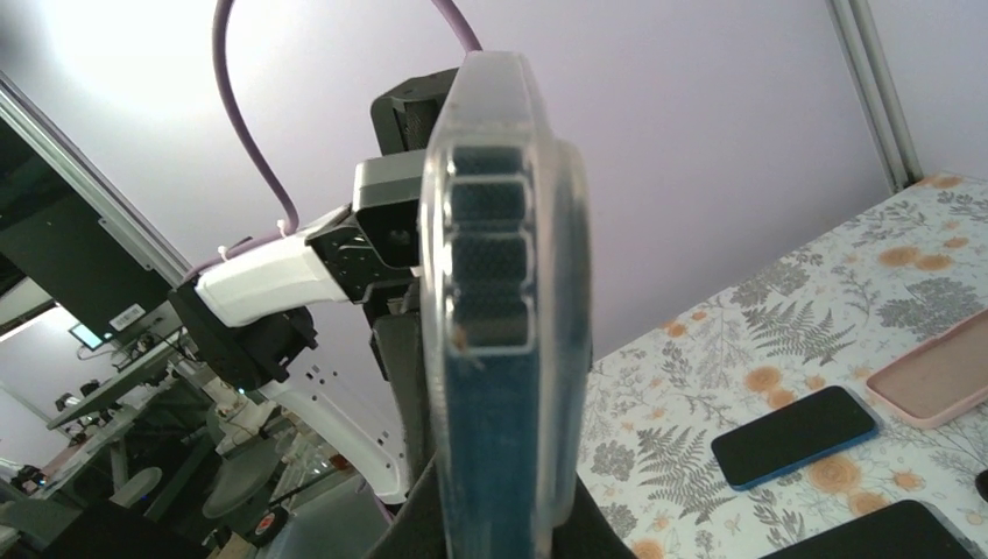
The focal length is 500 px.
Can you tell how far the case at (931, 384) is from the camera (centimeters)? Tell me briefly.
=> Maybe 46.6 centimetres.
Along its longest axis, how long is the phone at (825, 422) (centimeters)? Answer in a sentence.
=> My estimate is 14.7 centimetres.
